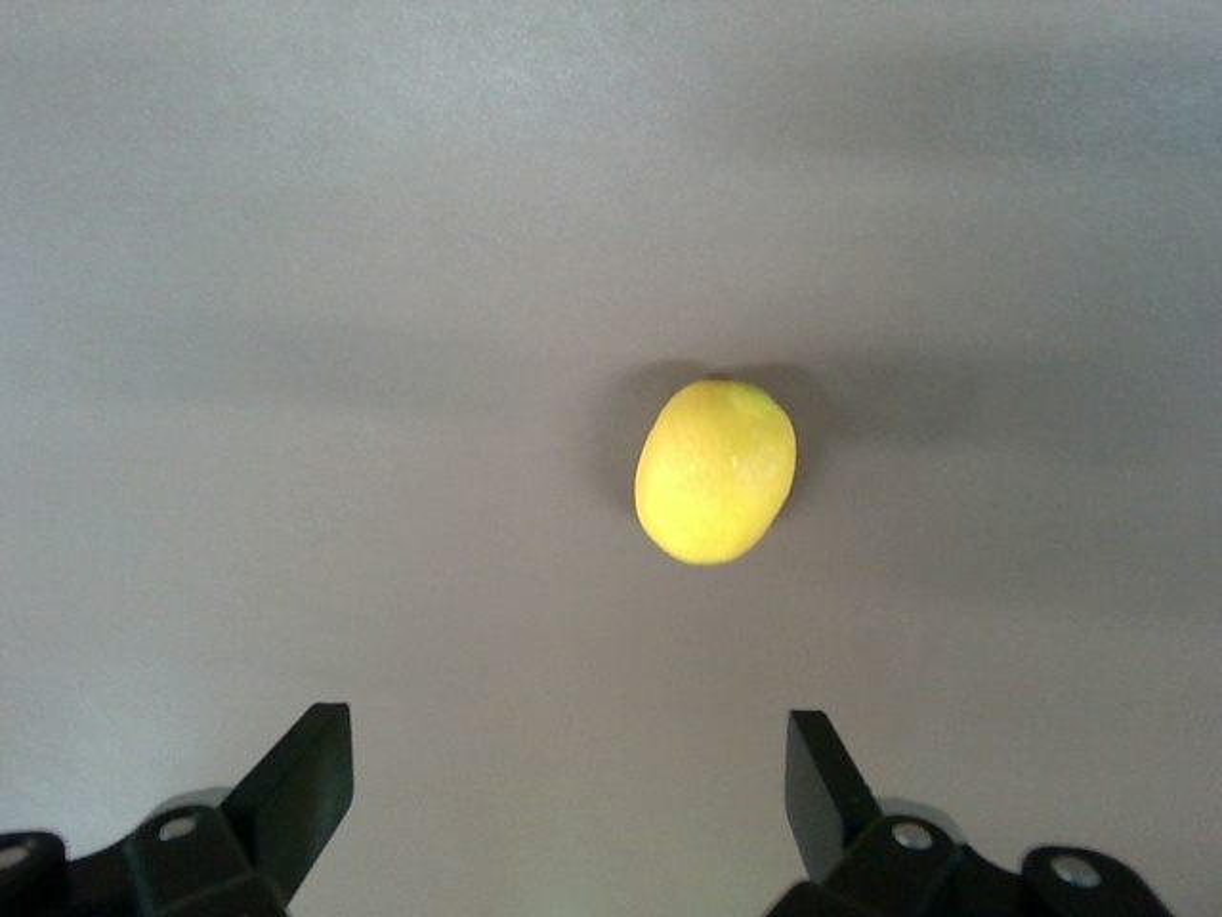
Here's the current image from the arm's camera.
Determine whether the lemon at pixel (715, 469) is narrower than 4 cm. No
